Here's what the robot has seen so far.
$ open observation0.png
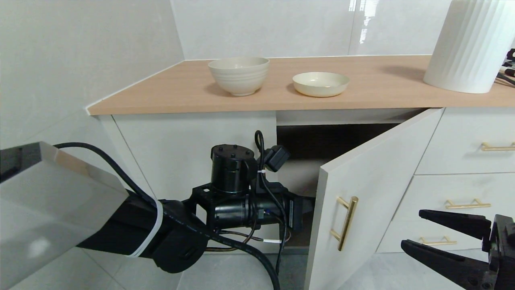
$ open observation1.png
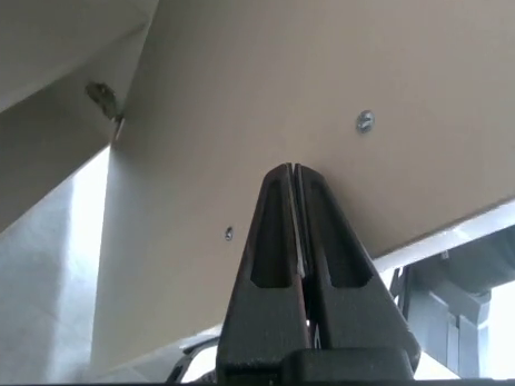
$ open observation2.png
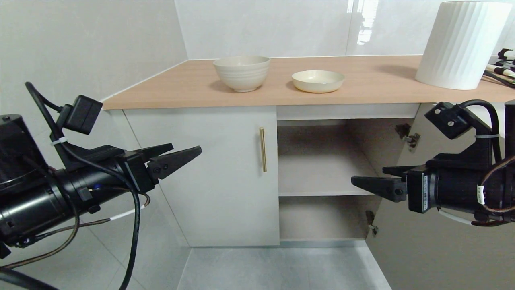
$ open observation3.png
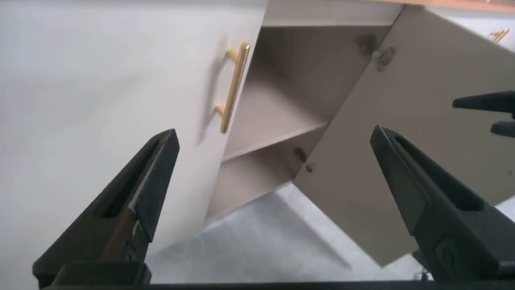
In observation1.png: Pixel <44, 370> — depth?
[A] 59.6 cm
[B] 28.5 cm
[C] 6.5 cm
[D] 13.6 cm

A

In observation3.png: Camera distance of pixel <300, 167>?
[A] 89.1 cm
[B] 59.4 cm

A

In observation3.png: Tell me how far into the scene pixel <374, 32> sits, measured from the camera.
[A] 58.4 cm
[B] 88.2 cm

A

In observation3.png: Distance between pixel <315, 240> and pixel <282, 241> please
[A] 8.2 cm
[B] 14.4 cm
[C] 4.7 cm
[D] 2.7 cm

B

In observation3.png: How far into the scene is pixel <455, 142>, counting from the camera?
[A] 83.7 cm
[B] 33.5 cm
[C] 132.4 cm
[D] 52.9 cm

D

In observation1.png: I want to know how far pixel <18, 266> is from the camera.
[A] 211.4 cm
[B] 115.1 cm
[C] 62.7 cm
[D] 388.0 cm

C

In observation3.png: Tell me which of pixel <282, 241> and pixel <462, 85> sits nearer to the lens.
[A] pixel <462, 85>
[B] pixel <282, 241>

A

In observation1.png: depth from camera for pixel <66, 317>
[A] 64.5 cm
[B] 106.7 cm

A

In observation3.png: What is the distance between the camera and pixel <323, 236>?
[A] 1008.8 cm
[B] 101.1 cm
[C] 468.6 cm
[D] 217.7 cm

B

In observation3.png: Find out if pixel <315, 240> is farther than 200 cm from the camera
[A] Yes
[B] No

B

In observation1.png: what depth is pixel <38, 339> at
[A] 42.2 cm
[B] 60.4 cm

B

